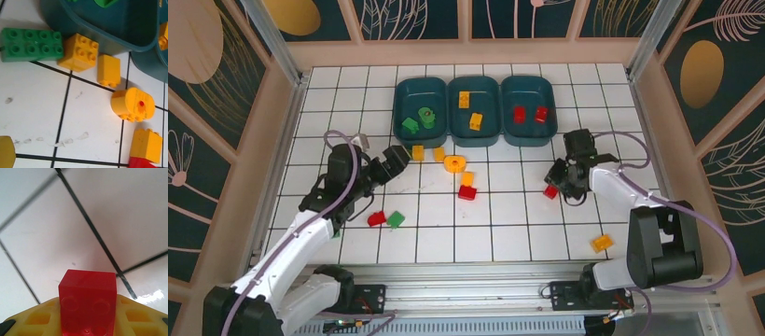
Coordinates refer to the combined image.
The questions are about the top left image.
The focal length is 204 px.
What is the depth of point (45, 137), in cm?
22.4
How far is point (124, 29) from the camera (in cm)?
33.4
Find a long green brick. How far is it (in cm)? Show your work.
Location: (31, 44)
Edge pixels: (0, 45), (62, 45)
Apparent size = 62 - 0 = 62 px
Physical size ≈ 6.5 cm
Depth = focal length · physical size / apparent size = 204 · 6.5 / 62 = 21.4 cm
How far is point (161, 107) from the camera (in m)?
0.372
